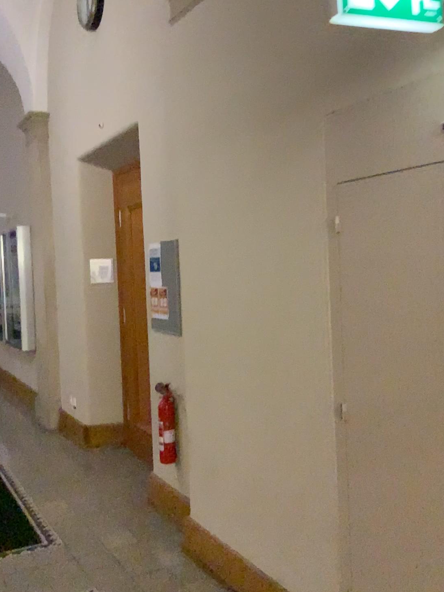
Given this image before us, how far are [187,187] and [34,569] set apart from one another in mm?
2224

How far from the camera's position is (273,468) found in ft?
9.71

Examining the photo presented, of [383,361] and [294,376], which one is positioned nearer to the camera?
[383,361]

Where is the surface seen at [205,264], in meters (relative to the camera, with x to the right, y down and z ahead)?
(-0.08, -0.17, 3.42)

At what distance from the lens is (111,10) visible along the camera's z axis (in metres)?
4.80

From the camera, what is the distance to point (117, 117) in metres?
4.91

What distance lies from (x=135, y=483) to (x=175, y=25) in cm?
316

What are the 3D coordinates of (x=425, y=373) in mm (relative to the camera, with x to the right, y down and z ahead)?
(654, 249, 2094)

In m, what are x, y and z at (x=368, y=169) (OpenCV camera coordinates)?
(0.51, -0.45, 2.28)

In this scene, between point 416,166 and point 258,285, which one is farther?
point 258,285

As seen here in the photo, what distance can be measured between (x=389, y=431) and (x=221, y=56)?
1.97m

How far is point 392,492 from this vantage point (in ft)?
7.43

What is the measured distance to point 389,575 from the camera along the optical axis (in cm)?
231

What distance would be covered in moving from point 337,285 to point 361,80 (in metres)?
0.75

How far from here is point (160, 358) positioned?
165 inches

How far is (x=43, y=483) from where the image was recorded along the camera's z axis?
4810mm

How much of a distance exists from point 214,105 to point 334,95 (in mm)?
970

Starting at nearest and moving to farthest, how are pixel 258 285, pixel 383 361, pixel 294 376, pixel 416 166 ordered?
1. pixel 416 166
2. pixel 383 361
3. pixel 294 376
4. pixel 258 285

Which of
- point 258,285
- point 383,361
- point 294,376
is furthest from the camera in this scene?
point 258,285

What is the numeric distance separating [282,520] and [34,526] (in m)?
1.89

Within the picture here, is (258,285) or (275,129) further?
(258,285)

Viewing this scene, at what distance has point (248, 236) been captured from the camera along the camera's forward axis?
119 inches

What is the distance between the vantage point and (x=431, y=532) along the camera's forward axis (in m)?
2.10
